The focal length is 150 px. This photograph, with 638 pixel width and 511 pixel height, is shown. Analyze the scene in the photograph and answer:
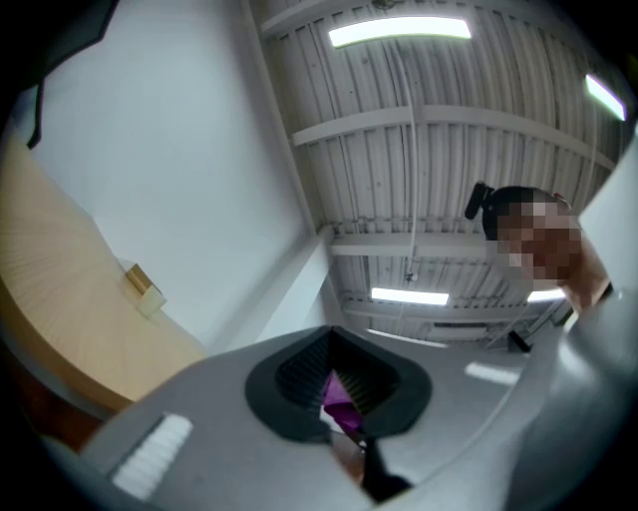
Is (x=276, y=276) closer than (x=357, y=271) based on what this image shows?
Yes

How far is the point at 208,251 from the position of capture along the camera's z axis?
89.3 centimetres

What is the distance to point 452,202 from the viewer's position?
1.449 meters

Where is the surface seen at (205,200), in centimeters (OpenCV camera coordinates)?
(-83.6, -36.8, 84.4)

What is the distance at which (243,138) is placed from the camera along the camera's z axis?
1.021 m

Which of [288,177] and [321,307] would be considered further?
[321,307]

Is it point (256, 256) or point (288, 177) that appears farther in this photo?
point (288, 177)

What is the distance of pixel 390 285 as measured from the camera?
103.75 inches

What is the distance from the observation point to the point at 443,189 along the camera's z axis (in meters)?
1.413

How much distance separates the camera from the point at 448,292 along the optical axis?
223.8 centimetres

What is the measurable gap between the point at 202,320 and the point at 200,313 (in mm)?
57

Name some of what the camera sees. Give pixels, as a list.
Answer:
- mug [152,300]

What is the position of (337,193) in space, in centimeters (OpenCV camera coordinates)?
(14.4, -80.3, 192.6)

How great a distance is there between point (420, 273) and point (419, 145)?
73.80 inches

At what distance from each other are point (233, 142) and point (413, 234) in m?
1.934

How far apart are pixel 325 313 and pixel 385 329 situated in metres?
2.000

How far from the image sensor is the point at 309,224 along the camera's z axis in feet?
6.404

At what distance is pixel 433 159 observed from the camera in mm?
1272
